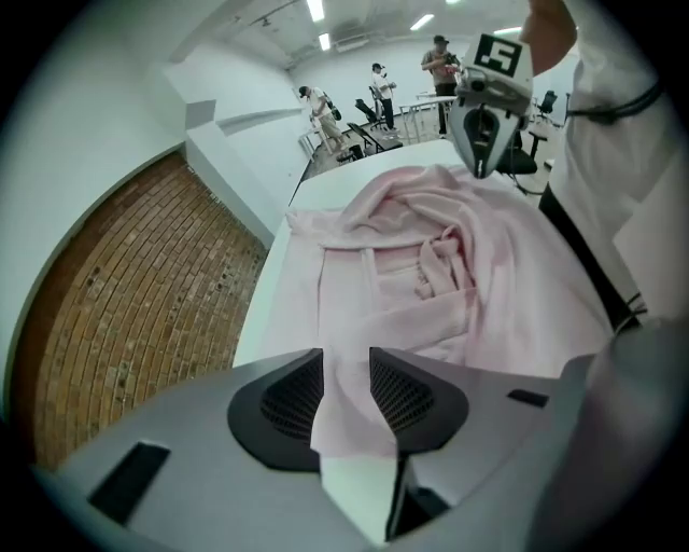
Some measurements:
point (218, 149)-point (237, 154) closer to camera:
point (218, 149)
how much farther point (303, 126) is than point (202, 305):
2815 millimeters
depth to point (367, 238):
273 millimeters
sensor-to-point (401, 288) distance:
209 millimeters
